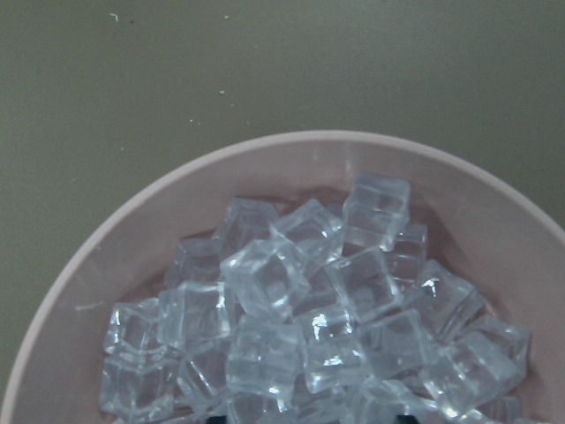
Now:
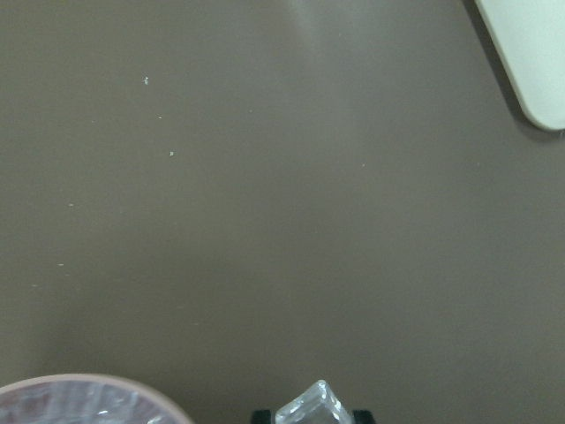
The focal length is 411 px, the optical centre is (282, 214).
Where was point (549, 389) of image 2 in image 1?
out of view
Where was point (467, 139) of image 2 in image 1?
out of view
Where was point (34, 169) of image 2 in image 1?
out of view
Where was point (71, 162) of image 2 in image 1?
out of view
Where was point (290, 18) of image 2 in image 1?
out of view
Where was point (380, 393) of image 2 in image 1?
out of view
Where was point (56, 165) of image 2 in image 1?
out of view
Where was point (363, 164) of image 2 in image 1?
out of view
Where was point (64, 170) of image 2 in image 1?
out of view
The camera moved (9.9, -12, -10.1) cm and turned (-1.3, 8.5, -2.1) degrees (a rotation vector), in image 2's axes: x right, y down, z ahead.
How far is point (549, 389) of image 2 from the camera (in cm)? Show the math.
Match in image 1: out of view, so can't triangulate
Depth ≈ 37.9 cm
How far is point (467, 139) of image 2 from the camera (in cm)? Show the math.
Match in image 1: out of view, so can't triangulate
Depth ≈ 40.6 cm
